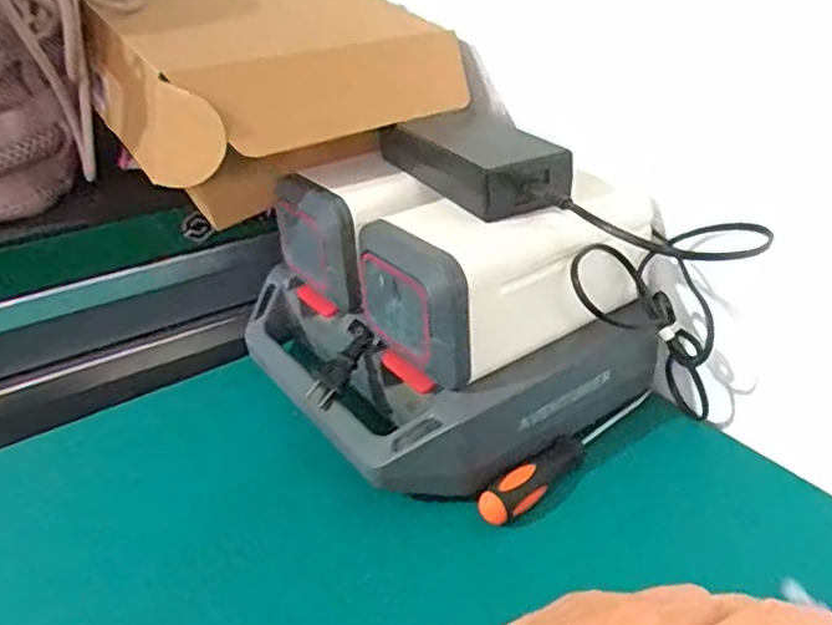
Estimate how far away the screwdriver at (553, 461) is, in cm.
49.0
